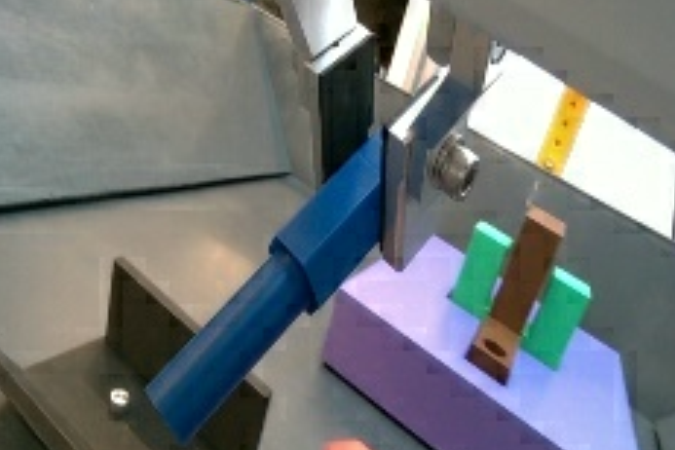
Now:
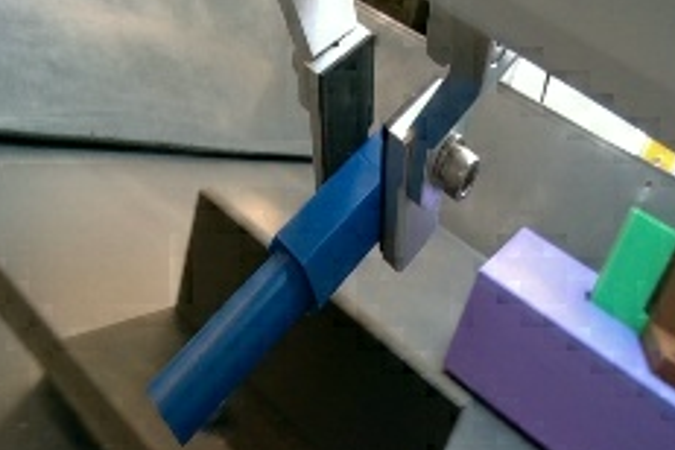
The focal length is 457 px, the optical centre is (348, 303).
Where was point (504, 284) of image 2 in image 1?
[354, 296]
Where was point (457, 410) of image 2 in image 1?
[263, 399]
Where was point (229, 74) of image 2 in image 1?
[171, 119]
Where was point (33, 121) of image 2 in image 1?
[4, 194]
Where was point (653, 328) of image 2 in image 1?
[486, 320]
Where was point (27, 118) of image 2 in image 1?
[0, 193]
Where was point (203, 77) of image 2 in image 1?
[146, 127]
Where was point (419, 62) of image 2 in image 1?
hidden
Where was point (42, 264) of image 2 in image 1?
[12, 314]
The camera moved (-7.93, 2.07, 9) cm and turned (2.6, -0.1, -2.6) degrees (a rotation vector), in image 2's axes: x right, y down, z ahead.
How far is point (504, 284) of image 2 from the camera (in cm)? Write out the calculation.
In image 1: (354, 296)
Lens distortion: small
With the camera's turn undone = (354, 296) rotated by (-2.6, 0.1, 2.6) degrees = (355, 317)
Disparity in x = 355 - 504 = -149 px
Pixels from centre = 355 - 348 = 7 px
Depth = (focal length * move right - pixels from centre * move ahead) / disparity = (457 * (-7.93) - 7 * 9) / (-149) = (-3624.01 - 63) / (-149) = -3687.01 / (-149) = 24.7 cm
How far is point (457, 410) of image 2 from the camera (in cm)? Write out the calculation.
In image 1: (263, 399)
Lens distortion: small, but non-square pixels can throw off triangulation
Estimated depth: about 14.3 cm
